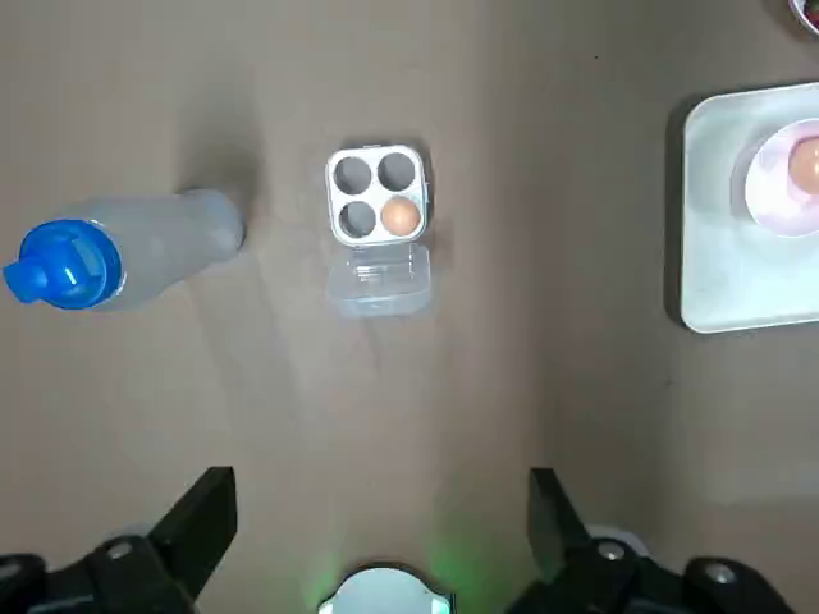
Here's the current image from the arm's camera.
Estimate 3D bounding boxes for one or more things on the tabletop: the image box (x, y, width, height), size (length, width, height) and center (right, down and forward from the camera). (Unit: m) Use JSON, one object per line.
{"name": "white egg carton", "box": [326, 145, 103, 103], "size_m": [0.107, 0.104, 0.032], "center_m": [-0.034, -0.123, 0.550]}

